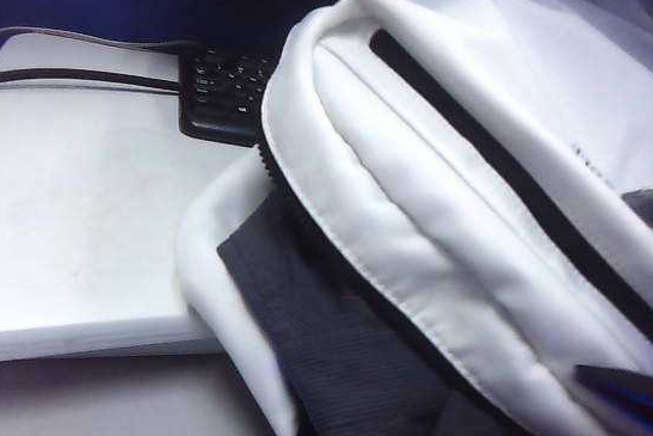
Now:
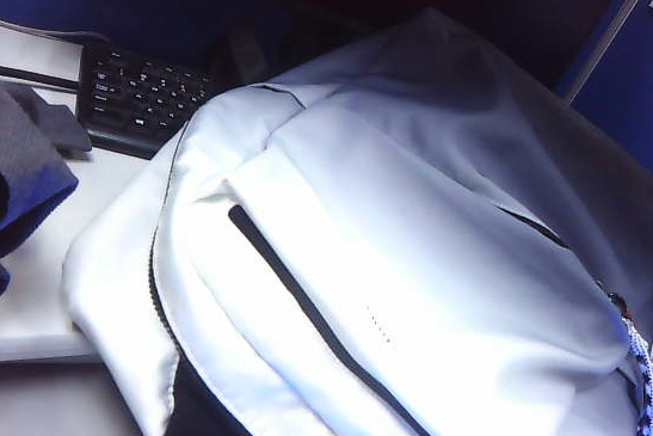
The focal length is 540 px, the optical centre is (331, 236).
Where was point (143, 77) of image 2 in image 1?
[241, 69]
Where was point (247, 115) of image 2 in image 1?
hidden
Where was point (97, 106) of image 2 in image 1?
[199, 98]
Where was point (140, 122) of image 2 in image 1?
[243, 110]
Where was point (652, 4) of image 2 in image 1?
out of view
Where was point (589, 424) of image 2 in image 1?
out of view
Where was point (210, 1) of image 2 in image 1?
out of view
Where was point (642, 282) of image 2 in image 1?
out of view
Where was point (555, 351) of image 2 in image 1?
out of view
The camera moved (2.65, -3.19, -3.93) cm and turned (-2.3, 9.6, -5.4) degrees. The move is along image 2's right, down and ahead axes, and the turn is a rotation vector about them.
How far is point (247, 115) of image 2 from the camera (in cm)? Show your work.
In image 1: hidden, so can't triangulate
Estimated depth ~ 39.2 cm
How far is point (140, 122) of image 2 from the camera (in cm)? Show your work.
In image 1: (243, 110)
Lens distortion: small
With the camera's turn undone = (243, 110) rotated by (2.3, -9.6, 5.4) degrees = (159, 69)
Parallax in y = 69 - 122 = -53 px
Pixels from centre = 69 - 236 = -167 px
Depth = (focal length * move down - pixels from centre * move ahead) / parallax = (540 * (-3.19) - (-167) * (-3.93)) / (-53) = (-1722.6 - 656.31) / (-53) = -2378.91 / (-53) = 44.9 cm
